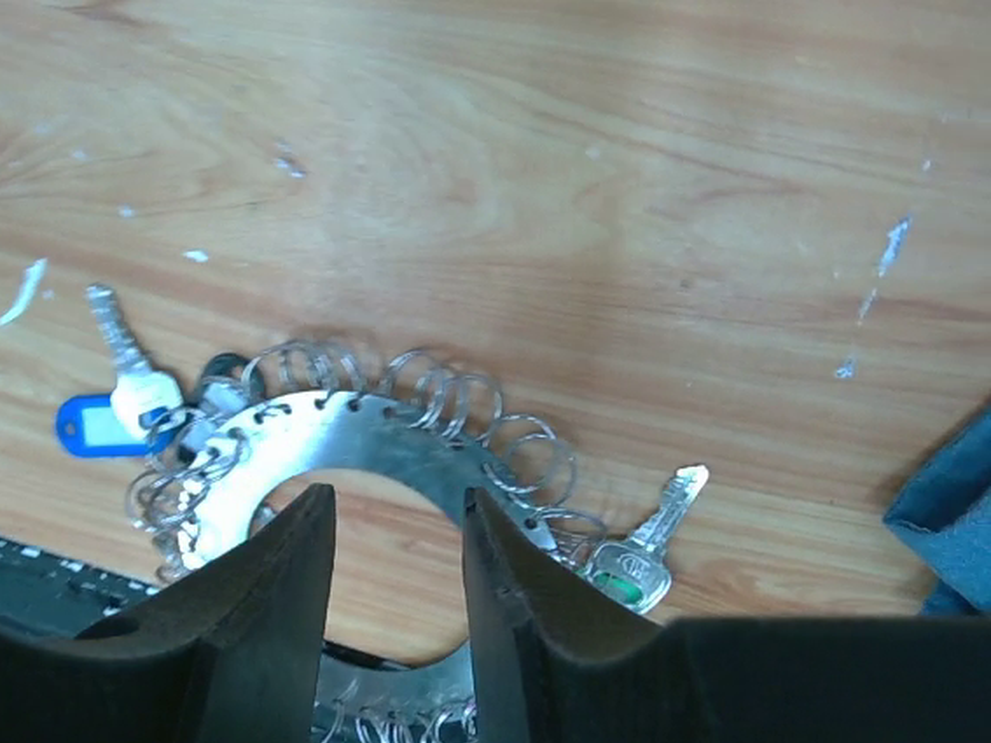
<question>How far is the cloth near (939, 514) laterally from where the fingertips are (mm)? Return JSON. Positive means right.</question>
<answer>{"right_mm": 141}</answer>
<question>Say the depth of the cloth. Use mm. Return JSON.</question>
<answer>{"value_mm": 177}</answer>
